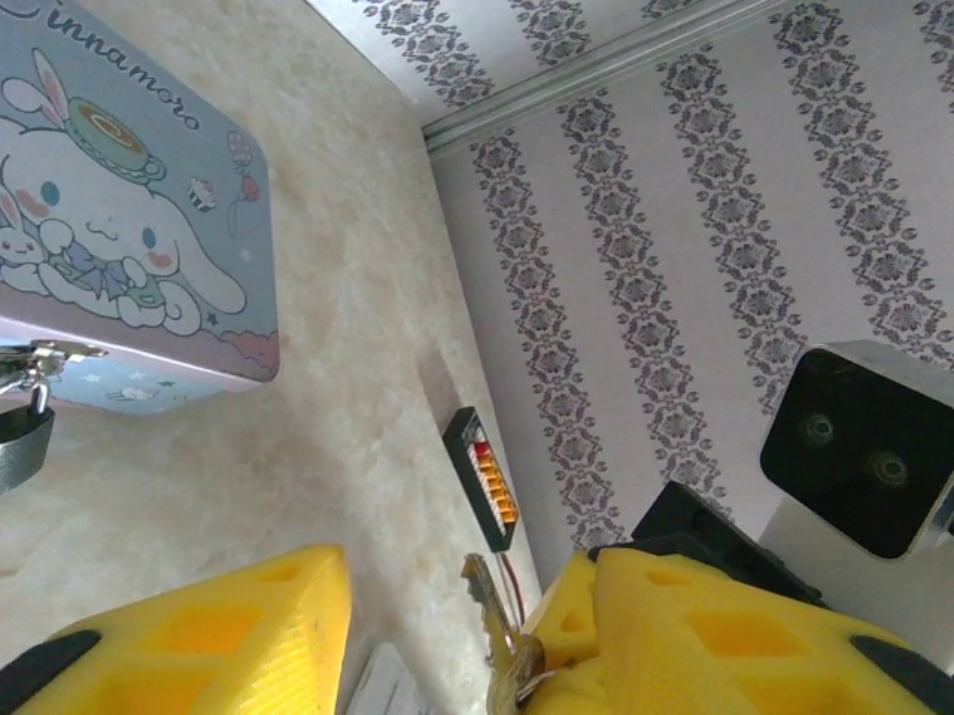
Q1. Compared with the padlock at pixel (23, 440), does the key at pixel (500, 626) need the focus ring turned more toward minimum focus?
A1. Yes.

Q2. If a gradient fades the image to black at its top edge, which of the key at pixel (500, 626) or the padlock at pixel (23, 440) would be dimmed more?
A2. The padlock.

Q3. Looking through the back of a transparency of this image, is the key at pixel (500, 626) on the right or left of the padlock at pixel (23, 440)?
A3. Left.

Q4. Which has less clearance from the photo's top edge, the padlock at pixel (23, 440) or the key at pixel (500, 626)?
A4. The padlock.

Q5. If the padlock at pixel (23, 440) and the key at pixel (500, 626) swapped places, would the padlock at pixel (23, 440) end up farther left in the picture?
A5. No.

